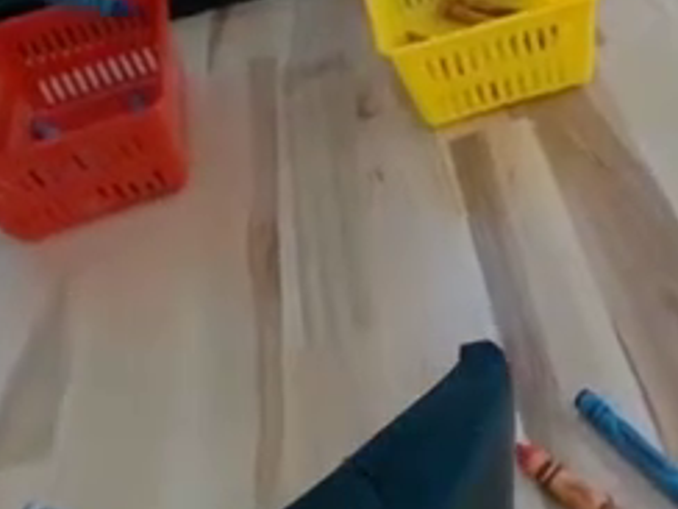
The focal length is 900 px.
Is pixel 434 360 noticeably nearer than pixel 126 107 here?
Yes

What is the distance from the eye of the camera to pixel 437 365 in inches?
14.04

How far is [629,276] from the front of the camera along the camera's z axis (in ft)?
1.169

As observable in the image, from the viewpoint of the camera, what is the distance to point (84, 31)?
57.4 centimetres

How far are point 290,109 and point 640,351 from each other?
268 mm

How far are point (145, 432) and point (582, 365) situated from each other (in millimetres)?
174

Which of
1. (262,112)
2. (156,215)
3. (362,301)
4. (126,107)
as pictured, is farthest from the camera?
(126,107)

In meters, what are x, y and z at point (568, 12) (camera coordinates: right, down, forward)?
(0.110, -0.117, 0.420)

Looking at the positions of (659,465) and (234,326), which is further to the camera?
(234,326)

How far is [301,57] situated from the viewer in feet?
1.856

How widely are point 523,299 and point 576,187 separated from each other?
7.0 cm

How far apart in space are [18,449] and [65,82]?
26.1 centimetres

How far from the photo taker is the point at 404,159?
0.460 m

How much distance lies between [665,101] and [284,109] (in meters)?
0.214

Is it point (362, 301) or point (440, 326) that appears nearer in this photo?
point (440, 326)

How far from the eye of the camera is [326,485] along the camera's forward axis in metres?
0.072

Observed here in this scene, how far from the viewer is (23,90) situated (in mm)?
581

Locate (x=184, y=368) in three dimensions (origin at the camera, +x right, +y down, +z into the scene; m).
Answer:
(-0.061, 0.047, 0.402)

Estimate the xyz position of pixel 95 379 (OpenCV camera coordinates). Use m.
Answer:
(-0.099, 0.052, 0.414)

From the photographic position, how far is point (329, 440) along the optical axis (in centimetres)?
34.8

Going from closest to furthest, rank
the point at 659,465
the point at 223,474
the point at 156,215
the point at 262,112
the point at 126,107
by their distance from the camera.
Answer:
the point at 659,465 → the point at 223,474 → the point at 156,215 → the point at 262,112 → the point at 126,107

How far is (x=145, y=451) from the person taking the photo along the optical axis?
0.376 m

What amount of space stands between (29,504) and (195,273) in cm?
12.1
